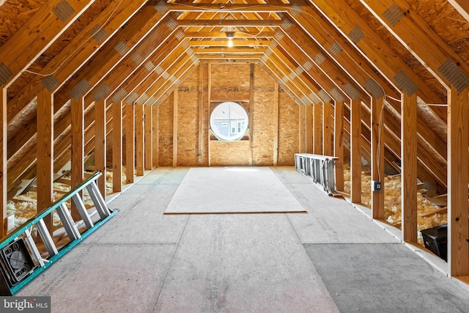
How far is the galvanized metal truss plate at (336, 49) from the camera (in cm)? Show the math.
Opposite edges: (331, 44), (339, 53)
True size ≈ 12.9 cm
Apparent size = √((339 − 331)² + (53 − 44)²) = 12 px
Focal length ≈ 320 px
Distance = focal length × true size ÷ apparent size = 320 × 12.9 ÷ 12 = 344.0 cm
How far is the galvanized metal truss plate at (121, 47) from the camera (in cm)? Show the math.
Opposite edges: (117, 43), (126, 52)
True size ≈ 13.4 cm
Apparent size = √((126 − 117)² + (52 − 43)²) = 13 px
Distance = focal length × true size ÷ apparent size = 320 × 13.4 ÷ 13 = 329.8 cm
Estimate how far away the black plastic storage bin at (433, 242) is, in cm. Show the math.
Opposite edges: (445, 223), (446, 261)
True size ≈ 30.1 cm
Apparent size = √((446 − 445)² + (261 − 223)²) = 38 px
Distance = focal length × true size ÷ apparent size = 320 × 30.1 ÷ 38 = 253.5 cm
